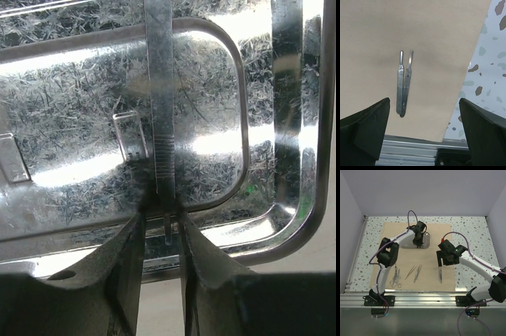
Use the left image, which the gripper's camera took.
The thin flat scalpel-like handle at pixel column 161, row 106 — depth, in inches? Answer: Somewhere near 5.0 inches.
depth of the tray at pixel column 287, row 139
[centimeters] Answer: The depth is 13.5 centimeters.
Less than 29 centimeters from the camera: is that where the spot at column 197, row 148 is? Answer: yes
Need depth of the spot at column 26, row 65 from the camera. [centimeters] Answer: Around 12.0 centimeters.
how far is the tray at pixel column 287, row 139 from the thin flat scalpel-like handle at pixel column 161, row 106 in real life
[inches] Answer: ~2.6 inches
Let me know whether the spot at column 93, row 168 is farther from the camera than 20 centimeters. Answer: no
